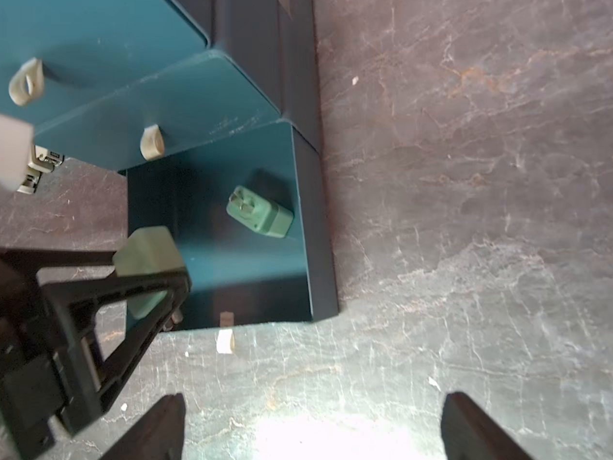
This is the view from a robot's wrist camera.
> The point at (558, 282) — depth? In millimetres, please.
about 216 millimetres
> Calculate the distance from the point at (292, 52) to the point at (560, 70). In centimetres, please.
about 20.0 centimetres
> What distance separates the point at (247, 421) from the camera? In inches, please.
about 11.5 inches
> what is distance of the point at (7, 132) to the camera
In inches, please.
about 5.5 inches
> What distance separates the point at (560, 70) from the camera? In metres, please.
about 0.236 metres
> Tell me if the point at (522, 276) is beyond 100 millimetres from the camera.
yes
